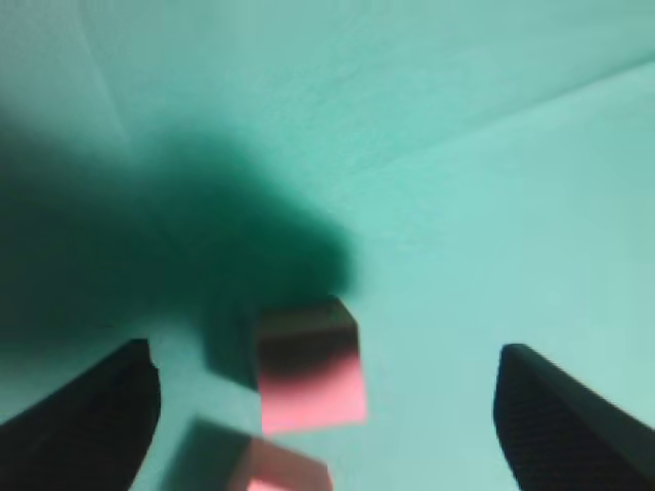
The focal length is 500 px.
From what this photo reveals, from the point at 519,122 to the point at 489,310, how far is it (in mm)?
75

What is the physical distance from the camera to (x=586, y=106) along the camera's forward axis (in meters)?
0.201

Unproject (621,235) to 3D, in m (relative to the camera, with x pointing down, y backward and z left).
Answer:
(0.004, -0.210, -0.121)

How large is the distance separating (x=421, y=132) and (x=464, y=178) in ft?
0.082

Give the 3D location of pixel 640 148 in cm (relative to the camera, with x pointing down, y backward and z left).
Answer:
(-3.2, -20.6, -12.6)

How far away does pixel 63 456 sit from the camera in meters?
0.079

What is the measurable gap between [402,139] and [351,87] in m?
0.027

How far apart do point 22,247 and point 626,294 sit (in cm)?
23.3

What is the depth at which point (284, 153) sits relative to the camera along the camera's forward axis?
7.02 inches

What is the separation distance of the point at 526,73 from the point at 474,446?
0.494ft

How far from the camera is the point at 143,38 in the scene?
0.167 metres

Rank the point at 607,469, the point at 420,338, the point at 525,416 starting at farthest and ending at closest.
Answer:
the point at 420,338 > the point at 525,416 > the point at 607,469

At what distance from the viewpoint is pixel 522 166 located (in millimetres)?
199

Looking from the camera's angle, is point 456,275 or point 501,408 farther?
point 456,275

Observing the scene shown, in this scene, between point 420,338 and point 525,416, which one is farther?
point 420,338

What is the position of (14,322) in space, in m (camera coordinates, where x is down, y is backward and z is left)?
(0.032, -0.170, 0.106)

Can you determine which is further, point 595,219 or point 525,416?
point 595,219

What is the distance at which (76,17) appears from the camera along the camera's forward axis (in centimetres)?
16.4

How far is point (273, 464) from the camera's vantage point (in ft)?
0.586

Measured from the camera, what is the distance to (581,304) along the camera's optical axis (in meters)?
0.210

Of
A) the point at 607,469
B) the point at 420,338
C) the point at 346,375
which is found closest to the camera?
the point at 607,469

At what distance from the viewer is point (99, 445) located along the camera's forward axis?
0.090m

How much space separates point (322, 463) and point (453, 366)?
63 mm
